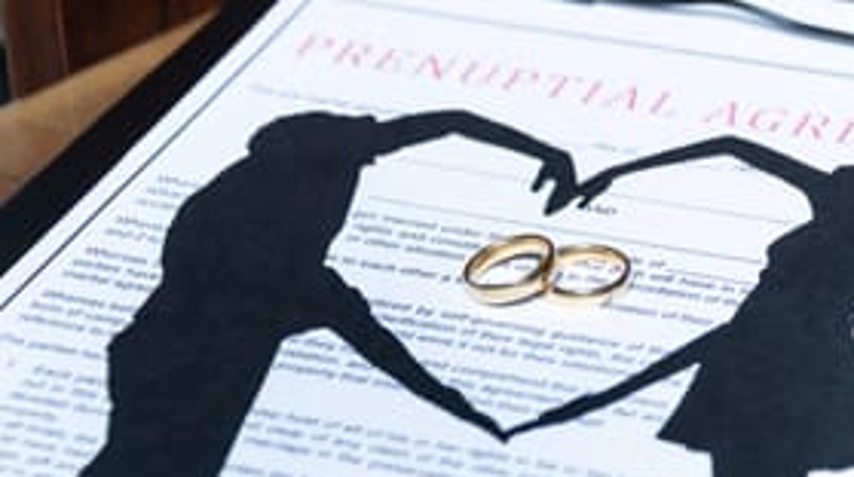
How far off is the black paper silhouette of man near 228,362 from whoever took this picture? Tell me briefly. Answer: Depth: 84.2 cm.
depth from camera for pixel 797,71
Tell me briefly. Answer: Estimated at 93.6 cm.
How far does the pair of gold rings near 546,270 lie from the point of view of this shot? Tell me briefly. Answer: I'd estimate 86.5 cm.
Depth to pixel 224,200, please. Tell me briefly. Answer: The camera is 89.8 cm from pixel 224,200.
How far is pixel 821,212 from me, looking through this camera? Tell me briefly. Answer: Looks like 88.3 cm.
